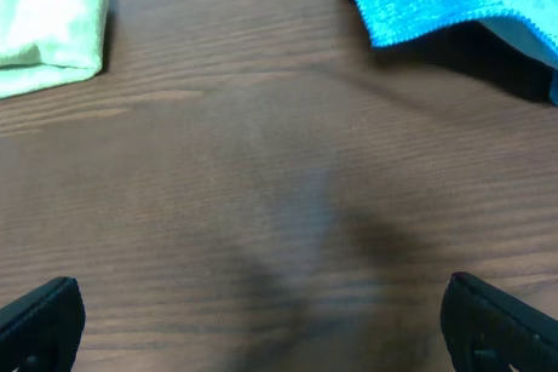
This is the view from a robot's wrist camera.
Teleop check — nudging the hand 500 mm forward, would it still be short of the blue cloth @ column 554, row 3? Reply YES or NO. NO.
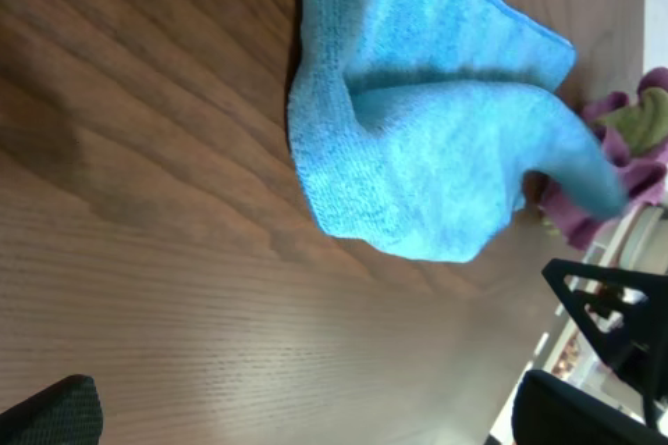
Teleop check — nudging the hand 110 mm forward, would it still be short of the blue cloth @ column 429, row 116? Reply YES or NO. YES.
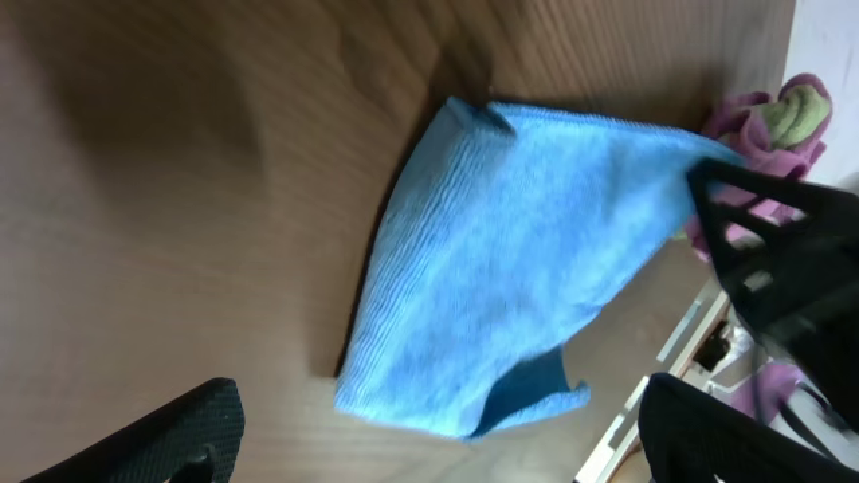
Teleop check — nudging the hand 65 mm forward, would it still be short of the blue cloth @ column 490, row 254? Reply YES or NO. YES.
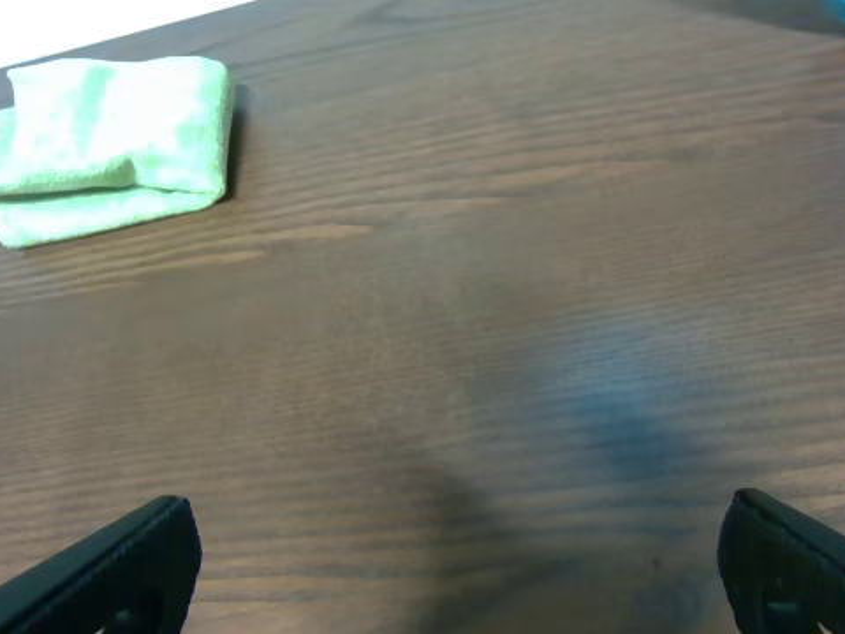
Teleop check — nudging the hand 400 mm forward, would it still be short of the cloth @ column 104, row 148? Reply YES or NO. NO.
